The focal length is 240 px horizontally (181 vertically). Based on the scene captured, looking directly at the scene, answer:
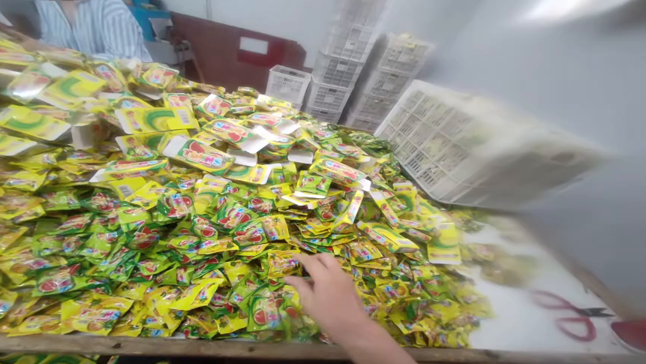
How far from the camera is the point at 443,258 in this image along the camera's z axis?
19.82 inches

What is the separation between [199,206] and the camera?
40.0 centimetres

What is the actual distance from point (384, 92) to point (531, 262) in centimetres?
252.3

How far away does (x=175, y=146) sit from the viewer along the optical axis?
413mm

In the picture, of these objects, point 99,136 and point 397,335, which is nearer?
point 397,335

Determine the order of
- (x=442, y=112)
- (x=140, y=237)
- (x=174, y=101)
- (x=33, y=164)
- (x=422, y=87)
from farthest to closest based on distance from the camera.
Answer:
(x=422, y=87), (x=442, y=112), (x=174, y=101), (x=33, y=164), (x=140, y=237)

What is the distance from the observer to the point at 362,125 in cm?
307.8

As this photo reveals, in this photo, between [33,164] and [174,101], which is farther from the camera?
[174,101]

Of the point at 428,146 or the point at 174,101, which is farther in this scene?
the point at 428,146

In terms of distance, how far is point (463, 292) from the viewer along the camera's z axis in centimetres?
51.4

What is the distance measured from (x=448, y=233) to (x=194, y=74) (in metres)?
3.73

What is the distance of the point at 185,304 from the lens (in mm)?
287

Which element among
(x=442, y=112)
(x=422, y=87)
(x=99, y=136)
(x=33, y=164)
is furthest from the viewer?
(x=422, y=87)

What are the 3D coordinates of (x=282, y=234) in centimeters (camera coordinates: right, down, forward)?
(-7.6, 13.0, 41.7)

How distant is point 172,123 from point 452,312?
0.71 metres

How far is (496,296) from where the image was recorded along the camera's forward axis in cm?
54.2

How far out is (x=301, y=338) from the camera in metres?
0.33

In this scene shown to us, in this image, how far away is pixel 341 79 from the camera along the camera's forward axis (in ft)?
8.78

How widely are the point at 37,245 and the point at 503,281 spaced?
94.9 cm

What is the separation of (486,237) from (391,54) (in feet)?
8.00

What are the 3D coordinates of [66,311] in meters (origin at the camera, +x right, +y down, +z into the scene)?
(-0.360, 0.242, 0.268)

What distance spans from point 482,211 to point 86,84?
3.811ft

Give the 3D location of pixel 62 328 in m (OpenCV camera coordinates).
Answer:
(-0.345, 0.260, 0.249)
